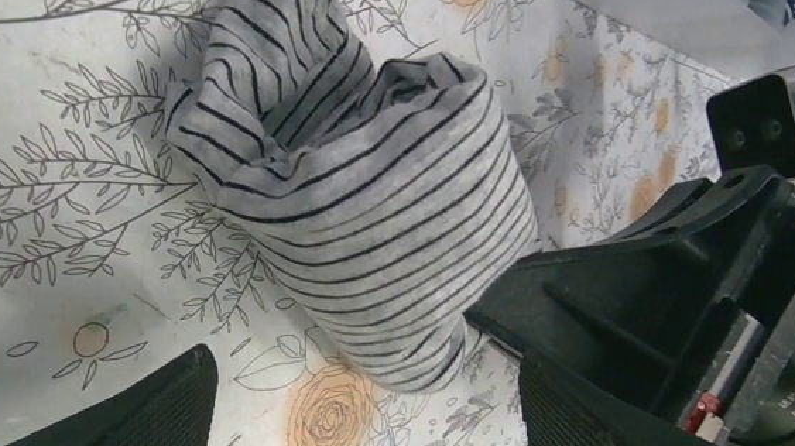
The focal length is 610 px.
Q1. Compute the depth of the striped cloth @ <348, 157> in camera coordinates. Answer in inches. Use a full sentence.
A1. The striped cloth @ <348, 157> lies at roughly 5.1 in from the camera.

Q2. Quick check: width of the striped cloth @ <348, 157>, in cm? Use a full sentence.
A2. Width-wise, the striped cloth @ <348, 157> comes in at 6.7 cm.

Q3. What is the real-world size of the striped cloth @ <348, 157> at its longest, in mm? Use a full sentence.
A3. The true length of the striped cloth @ <348, 157>, not its pixel size, is 97 mm.

